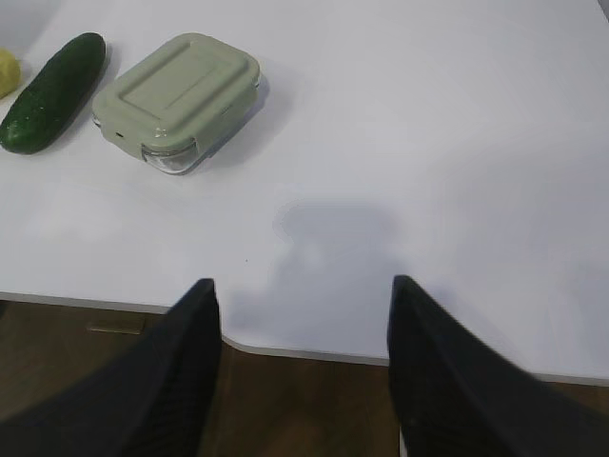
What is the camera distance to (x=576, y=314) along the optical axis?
35.3cm

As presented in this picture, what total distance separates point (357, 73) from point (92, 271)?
0.33 m

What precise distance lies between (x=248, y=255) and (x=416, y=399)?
0.29 m

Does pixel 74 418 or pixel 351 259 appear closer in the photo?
pixel 74 418

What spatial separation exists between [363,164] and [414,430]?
1.151ft

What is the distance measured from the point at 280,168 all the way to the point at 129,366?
356mm

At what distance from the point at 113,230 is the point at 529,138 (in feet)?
1.28

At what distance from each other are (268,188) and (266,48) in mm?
198

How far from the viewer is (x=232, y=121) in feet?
1.38

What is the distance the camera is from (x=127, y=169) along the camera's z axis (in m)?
0.42

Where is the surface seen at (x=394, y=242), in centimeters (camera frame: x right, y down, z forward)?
(7.3, 2.6, 38.7)

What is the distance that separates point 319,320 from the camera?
346 millimetres

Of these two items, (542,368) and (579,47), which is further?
(579,47)

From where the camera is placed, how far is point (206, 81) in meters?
0.40

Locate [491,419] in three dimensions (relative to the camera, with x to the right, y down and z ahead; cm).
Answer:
(2.5, 2.8, 6.3)

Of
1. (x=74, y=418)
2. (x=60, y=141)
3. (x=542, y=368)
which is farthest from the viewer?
(x=60, y=141)

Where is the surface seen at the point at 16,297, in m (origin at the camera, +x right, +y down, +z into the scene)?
(-0.218, 0.065, 0.354)

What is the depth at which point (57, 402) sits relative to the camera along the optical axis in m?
0.07

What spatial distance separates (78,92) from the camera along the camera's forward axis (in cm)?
44.6

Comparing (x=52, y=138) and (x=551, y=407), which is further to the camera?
(x=52, y=138)

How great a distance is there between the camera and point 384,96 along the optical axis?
48.8cm

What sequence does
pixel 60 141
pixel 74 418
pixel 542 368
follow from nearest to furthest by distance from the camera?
pixel 74 418 < pixel 542 368 < pixel 60 141

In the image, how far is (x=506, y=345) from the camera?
33.8 cm
